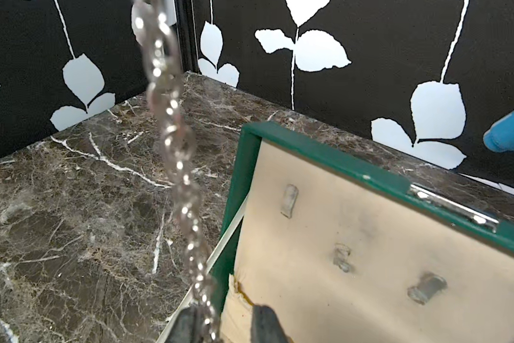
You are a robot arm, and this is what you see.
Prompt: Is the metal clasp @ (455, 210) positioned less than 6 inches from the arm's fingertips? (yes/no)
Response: Yes

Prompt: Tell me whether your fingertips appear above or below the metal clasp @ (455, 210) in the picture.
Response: Below

